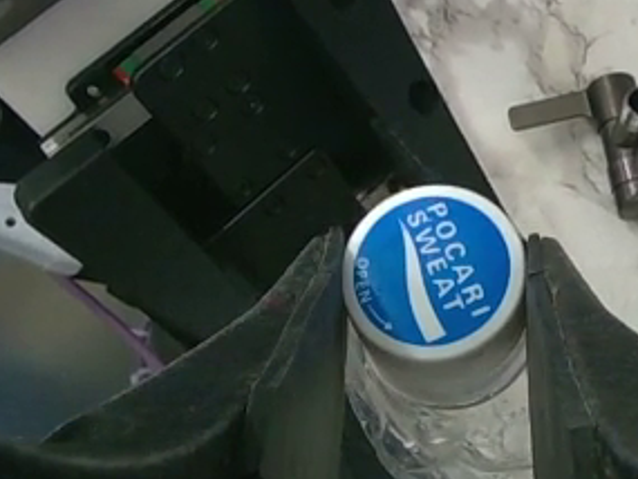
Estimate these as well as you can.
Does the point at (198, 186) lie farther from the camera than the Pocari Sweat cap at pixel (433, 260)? yep
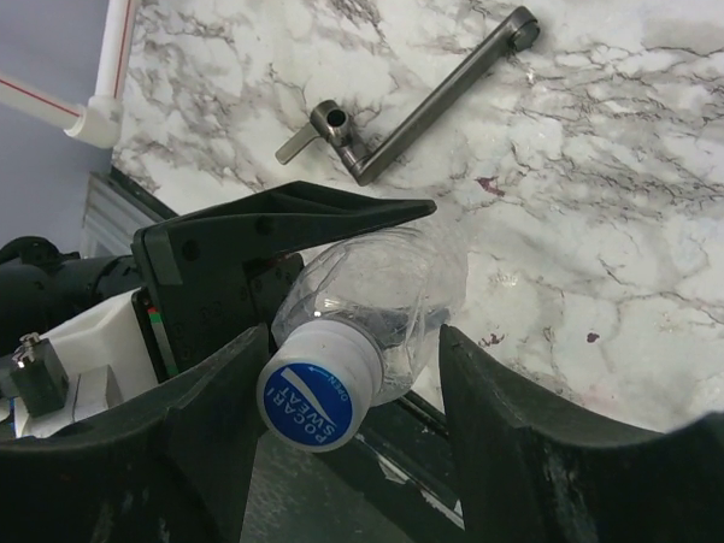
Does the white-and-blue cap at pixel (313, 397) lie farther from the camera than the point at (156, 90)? nope
